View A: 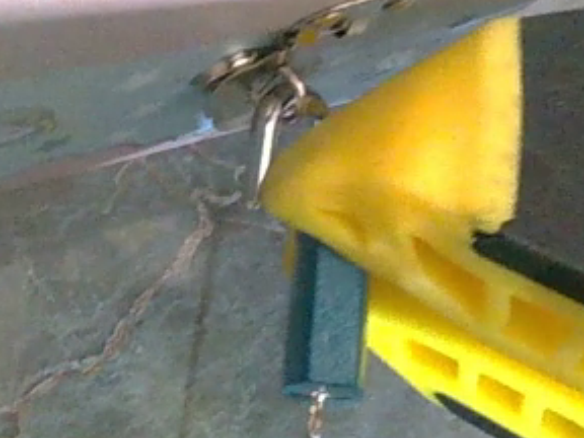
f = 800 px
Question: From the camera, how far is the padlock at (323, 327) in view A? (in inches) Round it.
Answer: ~4 inches

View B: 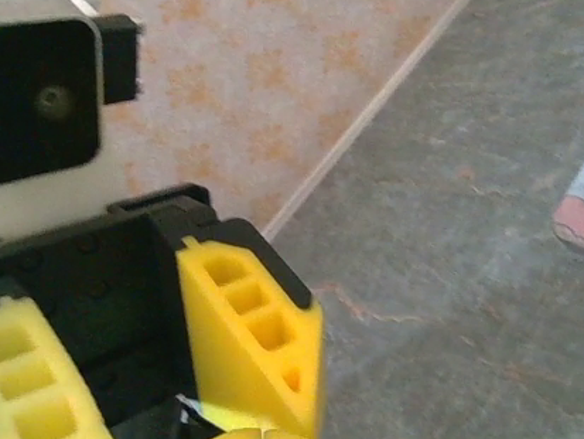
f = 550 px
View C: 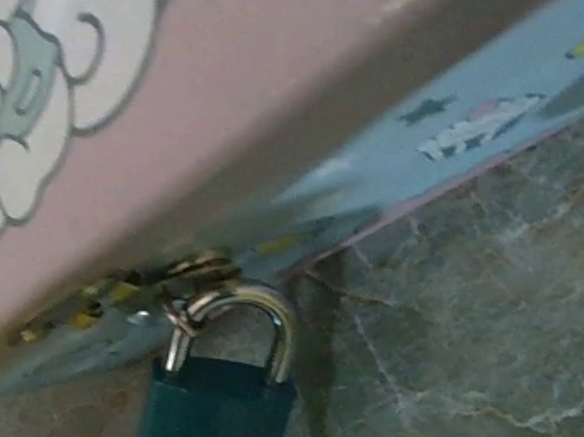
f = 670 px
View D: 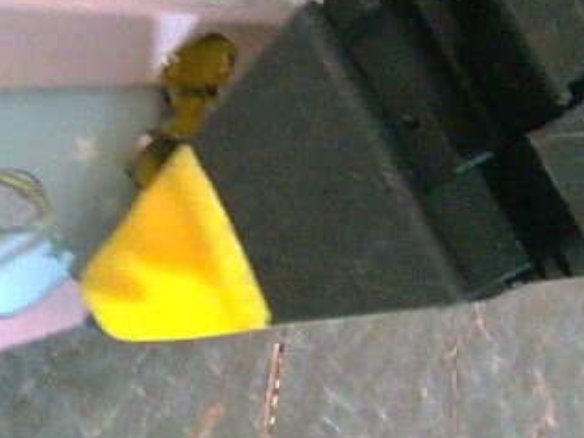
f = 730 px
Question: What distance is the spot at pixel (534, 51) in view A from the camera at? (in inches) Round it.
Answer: ~4 inches

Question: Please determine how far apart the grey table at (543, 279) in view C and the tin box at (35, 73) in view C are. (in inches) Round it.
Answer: ~3 inches

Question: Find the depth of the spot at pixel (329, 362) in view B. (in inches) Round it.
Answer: ~19 inches

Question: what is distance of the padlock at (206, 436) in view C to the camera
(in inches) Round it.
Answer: ~4 inches

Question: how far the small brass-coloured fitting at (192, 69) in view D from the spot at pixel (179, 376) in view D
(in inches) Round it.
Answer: ~5 inches

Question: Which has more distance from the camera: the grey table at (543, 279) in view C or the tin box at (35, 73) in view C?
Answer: The grey table

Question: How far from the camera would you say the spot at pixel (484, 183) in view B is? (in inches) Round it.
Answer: ~18 inches

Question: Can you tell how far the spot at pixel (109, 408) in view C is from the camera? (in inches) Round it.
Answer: ~7 inches

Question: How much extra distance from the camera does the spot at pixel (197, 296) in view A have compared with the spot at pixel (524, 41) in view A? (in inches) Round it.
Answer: ~2 inches

